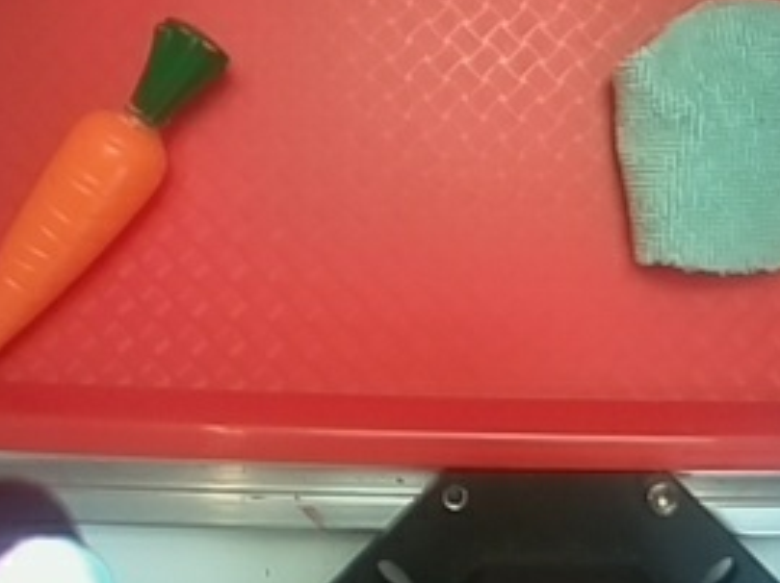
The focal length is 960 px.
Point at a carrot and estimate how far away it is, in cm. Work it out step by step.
Position in the image: (70, 220)
Edge pixels: (40, 175), (116, 238)
Apparent size = √((116 − 40)² + (238 − 175)²) = 99 px
Actual size ≈ 3.0 cm
Distance from the camera = focal length × actual size ÷ apparent size = 960 × 3.0 ÷ 99 = 29.1 cm
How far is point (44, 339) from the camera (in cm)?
29.8
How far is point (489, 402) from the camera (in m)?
0.296
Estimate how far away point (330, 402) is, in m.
0.294
